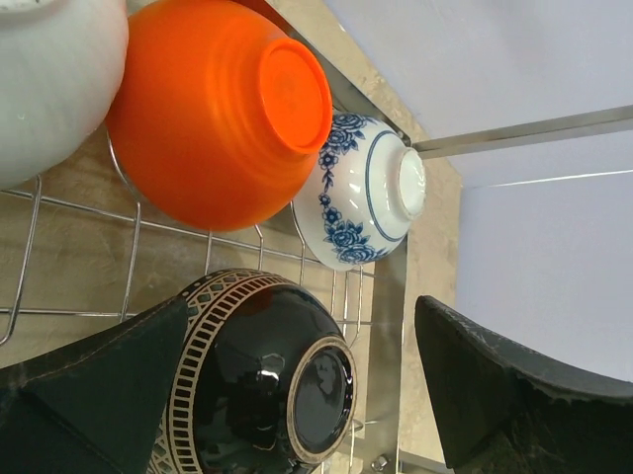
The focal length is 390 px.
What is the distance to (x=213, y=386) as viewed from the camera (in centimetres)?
14.2

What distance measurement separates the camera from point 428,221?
57.1 cm

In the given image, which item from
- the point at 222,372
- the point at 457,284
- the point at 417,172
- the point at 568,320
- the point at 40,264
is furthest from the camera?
the point at 457,284

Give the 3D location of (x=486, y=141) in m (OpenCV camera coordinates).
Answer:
(0.133, -0.080, 0.309)

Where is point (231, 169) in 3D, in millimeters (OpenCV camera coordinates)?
(-37, -30, 160)

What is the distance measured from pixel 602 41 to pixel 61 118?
48.4 cm

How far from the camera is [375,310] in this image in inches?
12.80

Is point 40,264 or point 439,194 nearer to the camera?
point 40,264

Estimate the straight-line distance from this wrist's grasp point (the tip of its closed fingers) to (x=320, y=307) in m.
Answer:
0.04

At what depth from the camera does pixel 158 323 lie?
0.12 m

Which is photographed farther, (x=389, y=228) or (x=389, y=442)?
(x=389, y=442)

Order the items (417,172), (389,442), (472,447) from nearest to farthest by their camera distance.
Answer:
(472,447)
(417,172)
(389,442)

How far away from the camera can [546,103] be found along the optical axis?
1.595 feet

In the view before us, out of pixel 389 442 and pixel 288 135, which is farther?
pixel 389 442

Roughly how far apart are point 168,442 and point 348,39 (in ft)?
1.30

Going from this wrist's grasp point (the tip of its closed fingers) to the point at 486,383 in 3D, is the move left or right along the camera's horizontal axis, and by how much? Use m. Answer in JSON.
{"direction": "right", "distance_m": 0.046}

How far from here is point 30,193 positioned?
174mm

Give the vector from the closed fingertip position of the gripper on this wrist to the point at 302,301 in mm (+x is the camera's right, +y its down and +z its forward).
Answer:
(-1, 3, 30)

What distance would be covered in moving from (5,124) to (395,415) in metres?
0.29

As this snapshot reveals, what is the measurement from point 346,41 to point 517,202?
46.0cm

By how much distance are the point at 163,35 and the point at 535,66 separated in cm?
43.2

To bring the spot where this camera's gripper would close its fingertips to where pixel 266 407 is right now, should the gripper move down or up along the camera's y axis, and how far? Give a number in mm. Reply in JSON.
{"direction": "down", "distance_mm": 38}

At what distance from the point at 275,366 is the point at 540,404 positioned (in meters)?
0.10

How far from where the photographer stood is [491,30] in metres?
0.39

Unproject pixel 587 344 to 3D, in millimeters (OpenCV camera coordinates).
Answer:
(401, 156, 571)

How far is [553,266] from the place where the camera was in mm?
629

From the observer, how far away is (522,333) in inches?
24.60
